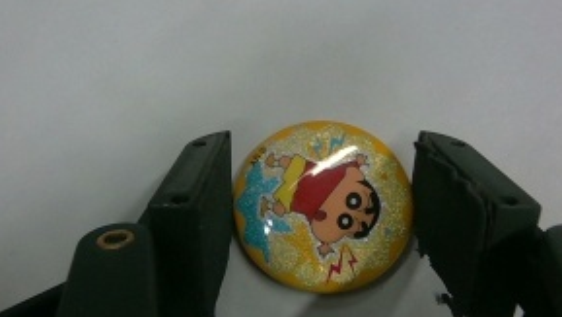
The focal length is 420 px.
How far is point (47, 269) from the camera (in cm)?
10.1
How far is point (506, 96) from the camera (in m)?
0.121
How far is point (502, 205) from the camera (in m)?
0.066
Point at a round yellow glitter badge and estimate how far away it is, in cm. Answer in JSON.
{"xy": [321, 185], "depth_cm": 9.2}
